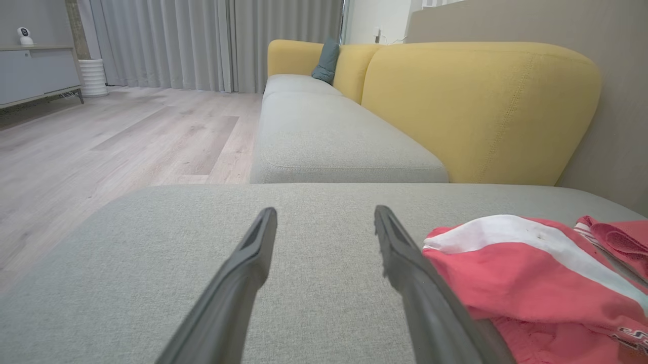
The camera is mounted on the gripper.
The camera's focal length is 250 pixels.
Roughly how far is the yellow backrest at column 481, row 111 from the surface at column 125, row 148 in the actual scene in m? No need to be exact. Number only.
Answer:
1.79
Depth difference? the surface at column 54, row 125 vs. the yellow backrest at column 481, row 111. Use m. No need to be exact. Number only.
Answer:
1.00
Which of the surface at column 588, row 13 and the surface at column 73, row 15 is at the greater distance from the camera?
Answer:
surface at column 73, row 15
what's the real distance the surface at column 588, row 13 to the surface at column 54, row 125
Use m. No need to be exact. Number only.
Answer:
2.86
0.6 meters — is the surface at column 296, row 292 closer than that to the camera? Reply YES or NO.
Answer:
YES
whats closer to the camera the surface at column 125, row 148 or the surface at column 125, row 128
Answer:
surface at column 125, row 148
Estimate the camera's range to the surface at column 323, row 243. Use m. No need to be exact. Number only.
Answer:
0.31
Estimate the real-world distance between the surface at column 125, row 128 and the surface at column 296, row 292. Use m. No need to be exact. Number only.
Answer:
2.12
